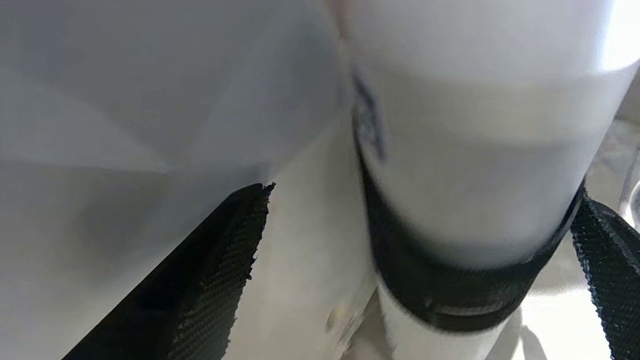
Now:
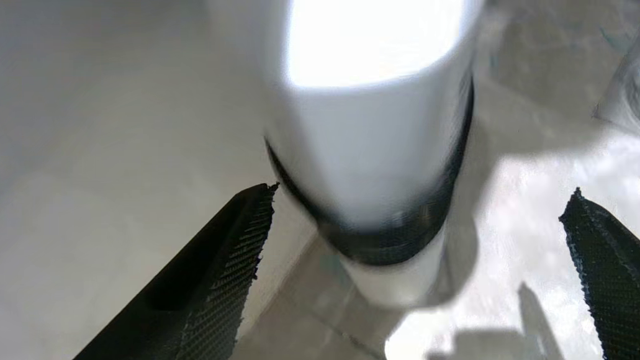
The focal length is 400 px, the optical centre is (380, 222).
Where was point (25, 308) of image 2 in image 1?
out of view
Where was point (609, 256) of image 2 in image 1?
on the gripper
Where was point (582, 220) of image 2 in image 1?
on the gripper
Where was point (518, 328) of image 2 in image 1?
out of view
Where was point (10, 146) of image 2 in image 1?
out of view
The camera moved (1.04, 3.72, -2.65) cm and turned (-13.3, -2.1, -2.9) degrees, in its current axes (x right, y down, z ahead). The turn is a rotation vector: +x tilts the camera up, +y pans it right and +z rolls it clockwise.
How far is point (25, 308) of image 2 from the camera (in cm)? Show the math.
Same point in image 1: out of view, so can't triangulate
Estimated depth ~ 26.8 cm
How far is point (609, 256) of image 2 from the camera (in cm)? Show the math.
Same point in image 1: it moves with the camera, so can't triangulate
Estimated depth ~ 9.6 cm
